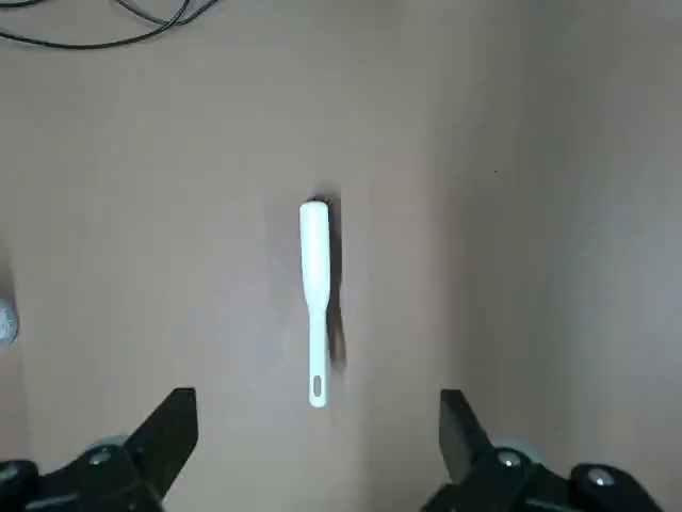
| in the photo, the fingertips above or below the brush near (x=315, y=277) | Below |
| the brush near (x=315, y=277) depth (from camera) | 22 in |
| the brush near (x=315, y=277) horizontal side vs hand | Left |
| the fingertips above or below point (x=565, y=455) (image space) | Above |
